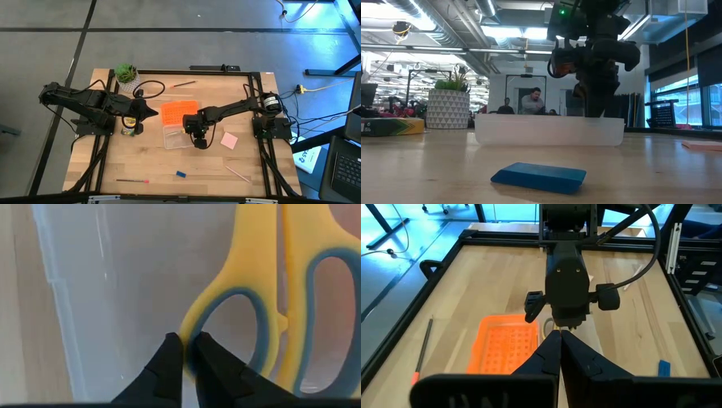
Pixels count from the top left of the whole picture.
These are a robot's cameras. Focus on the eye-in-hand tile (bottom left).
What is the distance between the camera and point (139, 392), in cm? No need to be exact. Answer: The camera is 6 cm from point (139, 392).
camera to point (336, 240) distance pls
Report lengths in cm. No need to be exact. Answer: 10 cm or so.
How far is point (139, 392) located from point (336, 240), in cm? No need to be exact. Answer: It comes to 9 cm.
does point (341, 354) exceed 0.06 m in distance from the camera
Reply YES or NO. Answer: YES
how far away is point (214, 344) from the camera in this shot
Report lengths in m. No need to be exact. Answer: Its depth is about 0.10 m.
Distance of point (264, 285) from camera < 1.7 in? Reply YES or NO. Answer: NO
